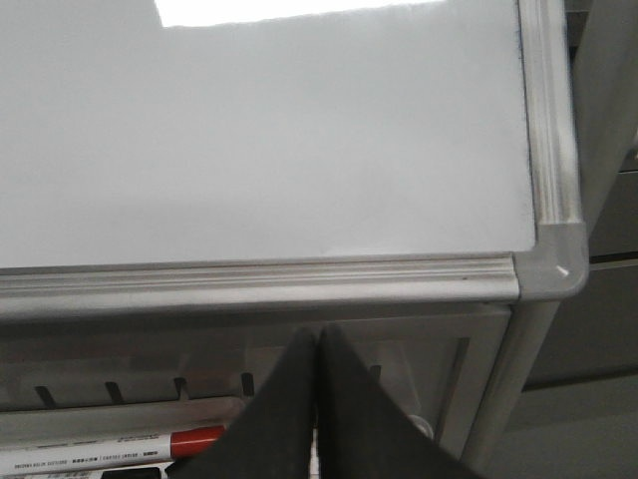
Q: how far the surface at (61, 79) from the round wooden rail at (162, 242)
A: not in frame
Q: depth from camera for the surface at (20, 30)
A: 19.3 cm
